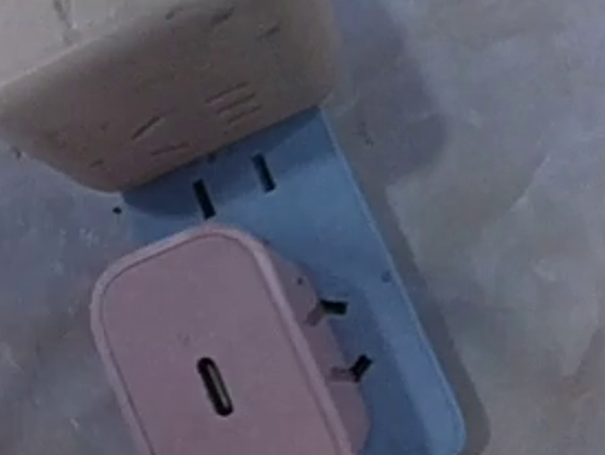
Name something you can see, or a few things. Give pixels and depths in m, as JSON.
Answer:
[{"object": "blue strip", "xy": [383, 268], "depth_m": 0.145}]

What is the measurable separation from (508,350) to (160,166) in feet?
0.272

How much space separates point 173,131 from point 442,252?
69 mm

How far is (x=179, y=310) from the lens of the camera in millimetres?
105

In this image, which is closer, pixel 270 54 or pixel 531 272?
pixel 270 54

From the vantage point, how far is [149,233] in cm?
15.2

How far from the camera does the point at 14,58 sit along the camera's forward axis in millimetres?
97

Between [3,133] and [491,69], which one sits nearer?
[3,133]

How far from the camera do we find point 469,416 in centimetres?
16.4

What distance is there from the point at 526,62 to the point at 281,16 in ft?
0.282

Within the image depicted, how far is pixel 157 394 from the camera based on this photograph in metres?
0.104

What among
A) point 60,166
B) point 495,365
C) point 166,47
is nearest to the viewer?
point 166,47

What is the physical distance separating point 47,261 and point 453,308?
9.6 cm

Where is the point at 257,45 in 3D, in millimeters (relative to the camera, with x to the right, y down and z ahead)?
(-7, -26, 112)

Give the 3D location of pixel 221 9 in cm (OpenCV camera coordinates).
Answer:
(-1.1, -2.8, 9.9)

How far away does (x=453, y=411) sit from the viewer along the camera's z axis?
14.0 centimetres

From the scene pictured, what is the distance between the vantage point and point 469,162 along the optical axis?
171mm

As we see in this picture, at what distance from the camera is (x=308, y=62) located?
0.412 ft
